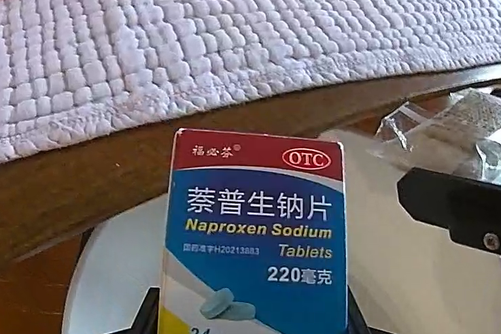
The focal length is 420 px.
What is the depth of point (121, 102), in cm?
15.6
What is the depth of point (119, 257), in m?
0.218
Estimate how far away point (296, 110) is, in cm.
17.2
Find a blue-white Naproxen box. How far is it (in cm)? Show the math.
Location: (254, 259)
Edge pixels: (162, 278), (346, 287)
Apparent size = √((346 - 162)² + (287 - 278)²) = 184 px
Physical size ≈ 4.4 cm
Distance from the camera = focal length · physical size / apparent size = 420 · 4.4 / 184 = 10.0 cm
